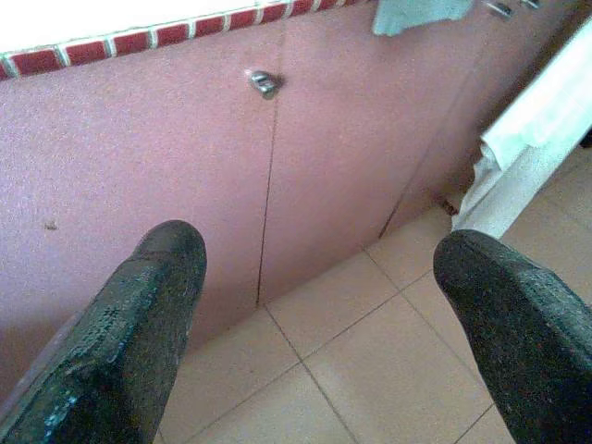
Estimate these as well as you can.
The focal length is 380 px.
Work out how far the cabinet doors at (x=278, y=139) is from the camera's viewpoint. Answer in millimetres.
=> 405
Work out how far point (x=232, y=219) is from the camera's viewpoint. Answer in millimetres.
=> 471
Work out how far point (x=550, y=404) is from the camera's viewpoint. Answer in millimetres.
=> 62
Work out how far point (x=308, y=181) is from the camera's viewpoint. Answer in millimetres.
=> 511
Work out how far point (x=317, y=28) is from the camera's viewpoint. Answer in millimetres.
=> 315
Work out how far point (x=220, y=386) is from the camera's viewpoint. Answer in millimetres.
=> 766
